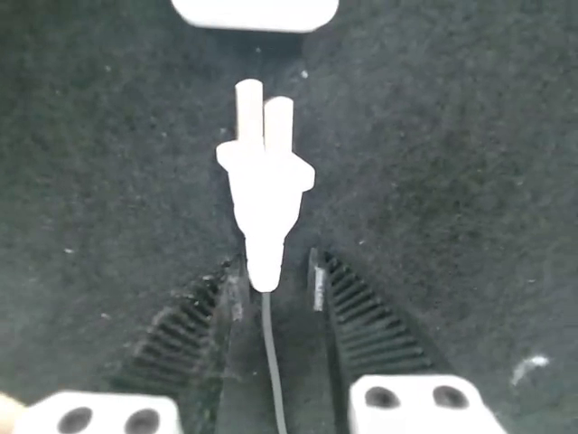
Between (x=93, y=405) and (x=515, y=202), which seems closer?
(x=93, y=405)

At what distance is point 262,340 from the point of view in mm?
127

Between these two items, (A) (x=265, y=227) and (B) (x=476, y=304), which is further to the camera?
(B) (x=476, y=304)

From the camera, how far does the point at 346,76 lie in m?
0.099

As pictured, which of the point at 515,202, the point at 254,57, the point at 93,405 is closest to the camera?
the point at 93,405

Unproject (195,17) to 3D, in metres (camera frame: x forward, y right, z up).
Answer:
(0.079, -0.017, 0.037)

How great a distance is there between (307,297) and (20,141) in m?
0.085

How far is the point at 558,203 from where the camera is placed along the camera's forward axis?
0.121 meters

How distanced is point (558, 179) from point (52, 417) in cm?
13.4

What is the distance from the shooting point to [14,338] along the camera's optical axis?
0.116 metres

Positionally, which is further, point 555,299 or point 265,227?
point 555,299

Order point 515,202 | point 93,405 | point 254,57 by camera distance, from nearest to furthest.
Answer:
point 93,405
point 254,57
point 515,202

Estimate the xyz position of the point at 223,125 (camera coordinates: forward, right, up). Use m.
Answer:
(0.100, -0.015, 0.021)

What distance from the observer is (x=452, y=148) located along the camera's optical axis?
0.361 feet

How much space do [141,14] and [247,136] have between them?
0.034m

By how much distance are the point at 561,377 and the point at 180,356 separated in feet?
0.474

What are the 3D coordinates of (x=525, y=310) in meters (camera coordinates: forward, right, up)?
(0.136, 0.080, -0.033)

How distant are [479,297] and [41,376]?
136 mm

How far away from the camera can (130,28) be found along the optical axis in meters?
0.090

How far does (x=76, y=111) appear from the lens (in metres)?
0.095

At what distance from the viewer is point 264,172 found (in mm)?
98

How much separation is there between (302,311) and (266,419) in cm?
4.4

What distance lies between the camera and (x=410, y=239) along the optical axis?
0.120 m
